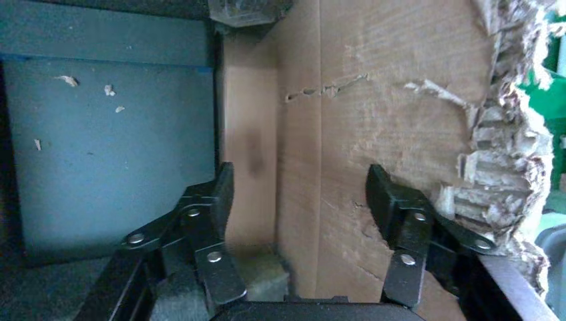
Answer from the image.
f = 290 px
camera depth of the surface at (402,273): 8 centimeters.
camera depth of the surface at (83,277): 23 centimeters.
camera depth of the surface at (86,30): 23 centimeters.
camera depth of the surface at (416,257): 9 centimeters.
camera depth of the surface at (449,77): 12 centimeters.
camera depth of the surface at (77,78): 24 centimeters.
